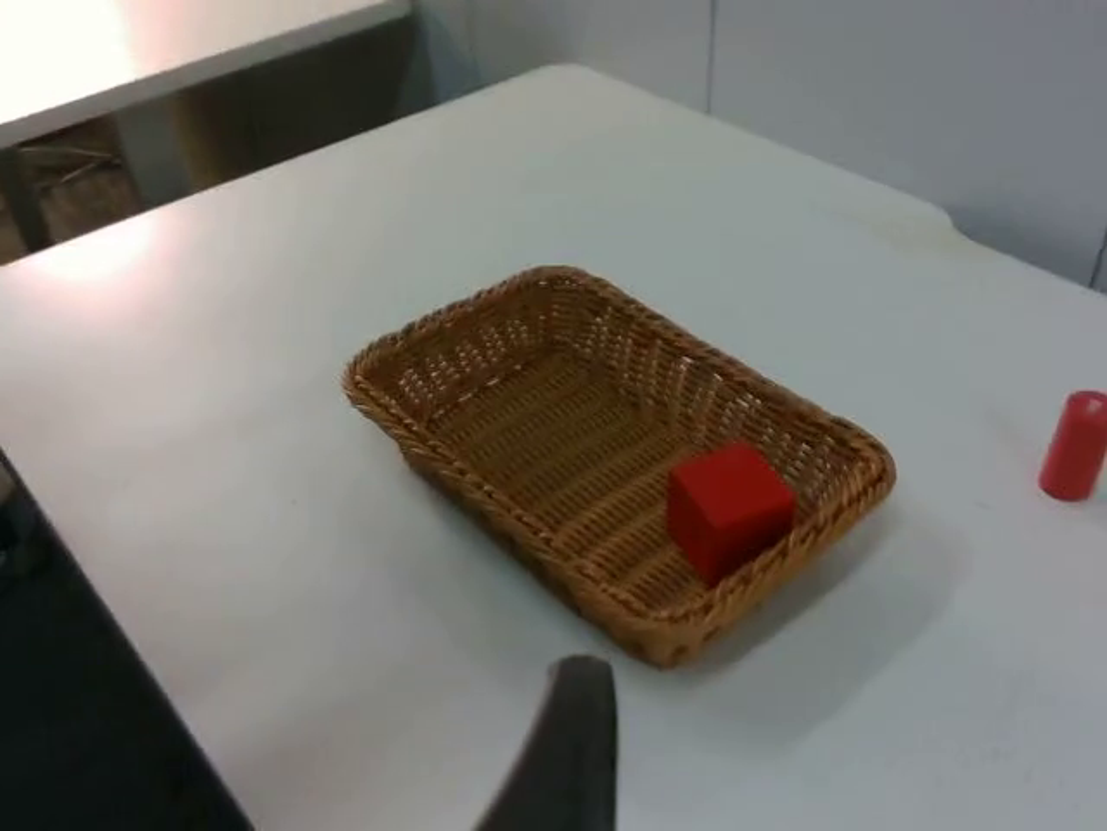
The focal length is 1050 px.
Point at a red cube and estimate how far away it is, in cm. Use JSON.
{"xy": [730, 506], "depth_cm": 51.8}
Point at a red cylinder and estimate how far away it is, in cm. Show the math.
Pixel: (1073, 444)
Edge pixels: (1061, 498), (1097, 392)
Span in the image = sqrt((1097 - 1061)**2 + (498 - 392)**2) = 112 px
True span ~ 6.6 cm
Distance from the camera = focal length * true span / span in the image = 1050 * 6.6 / 112 = 61.9 cm
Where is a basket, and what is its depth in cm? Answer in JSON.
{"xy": [435, 371], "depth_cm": 67.1}
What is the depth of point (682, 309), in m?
0.783
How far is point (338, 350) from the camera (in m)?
0.760
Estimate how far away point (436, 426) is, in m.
0.669
